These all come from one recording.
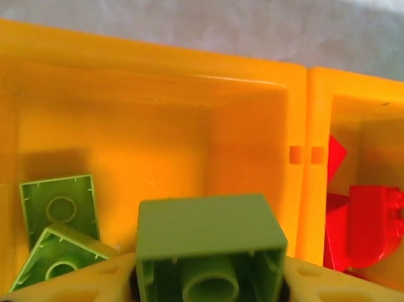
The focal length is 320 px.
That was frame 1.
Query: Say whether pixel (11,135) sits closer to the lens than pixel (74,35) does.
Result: no
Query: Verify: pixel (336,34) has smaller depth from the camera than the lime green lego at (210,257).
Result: no
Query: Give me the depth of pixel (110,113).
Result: 16.8 centimeters
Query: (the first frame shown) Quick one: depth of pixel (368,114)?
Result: 18.3 centimeters
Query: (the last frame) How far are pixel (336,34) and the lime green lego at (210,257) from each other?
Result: 20.6 centimeters
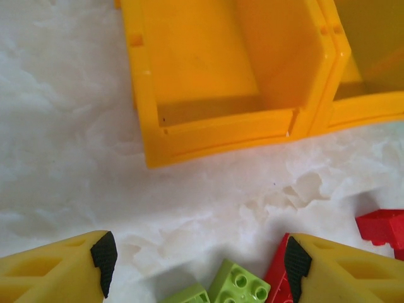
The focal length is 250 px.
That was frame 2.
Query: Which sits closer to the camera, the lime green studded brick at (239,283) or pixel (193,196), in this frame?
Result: the lime green studded brick at (239,283)
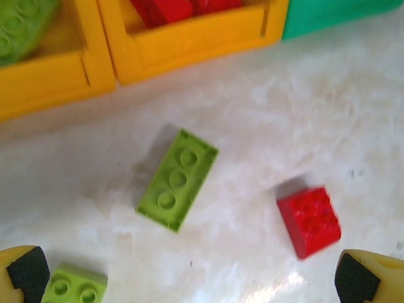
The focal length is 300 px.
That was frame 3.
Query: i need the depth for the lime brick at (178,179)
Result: 19.9 centimeters
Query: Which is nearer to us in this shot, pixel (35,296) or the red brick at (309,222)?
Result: pixel (35,296)
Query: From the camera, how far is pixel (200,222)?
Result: 20.8 centimeters
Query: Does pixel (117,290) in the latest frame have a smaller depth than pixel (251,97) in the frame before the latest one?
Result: yes
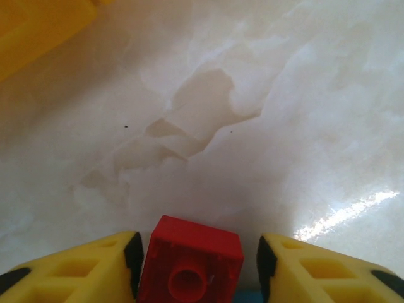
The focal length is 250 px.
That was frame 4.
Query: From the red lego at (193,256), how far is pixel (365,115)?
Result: 8.5 centimeters
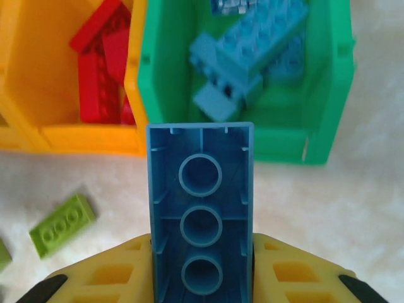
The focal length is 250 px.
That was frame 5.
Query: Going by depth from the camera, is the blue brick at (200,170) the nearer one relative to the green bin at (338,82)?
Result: yes
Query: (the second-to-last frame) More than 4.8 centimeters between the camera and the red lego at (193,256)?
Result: yes
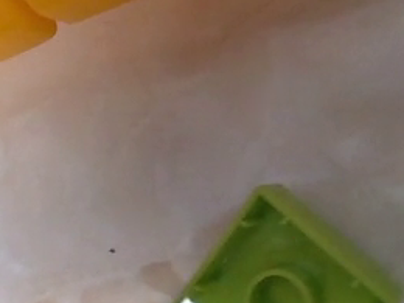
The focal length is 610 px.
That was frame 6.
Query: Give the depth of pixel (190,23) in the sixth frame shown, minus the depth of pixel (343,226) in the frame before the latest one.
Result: -5.3 centimeters
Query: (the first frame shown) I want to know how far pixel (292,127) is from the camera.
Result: 12.0 centimeters
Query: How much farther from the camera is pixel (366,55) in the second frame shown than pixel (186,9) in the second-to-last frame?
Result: 3.3 centimeters
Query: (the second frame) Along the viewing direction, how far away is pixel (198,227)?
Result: 18.5 centimeters
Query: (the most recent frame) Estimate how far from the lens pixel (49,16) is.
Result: 11.0 centimeters
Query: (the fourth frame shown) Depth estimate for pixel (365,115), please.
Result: 9.7 centimeters
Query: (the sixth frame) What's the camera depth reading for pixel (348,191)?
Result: 11.5 centimeters
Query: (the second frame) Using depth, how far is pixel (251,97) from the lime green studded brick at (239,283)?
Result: 14.7 centimeters
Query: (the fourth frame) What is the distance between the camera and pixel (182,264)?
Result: 8.3 centimeters
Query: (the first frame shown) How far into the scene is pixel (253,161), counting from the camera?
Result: 13.9 centimeters
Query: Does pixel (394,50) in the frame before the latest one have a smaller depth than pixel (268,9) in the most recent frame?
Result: no
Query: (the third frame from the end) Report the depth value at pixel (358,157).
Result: 9.9 centimeters
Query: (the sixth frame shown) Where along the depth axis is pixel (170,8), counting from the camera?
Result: 13.4 centimeters
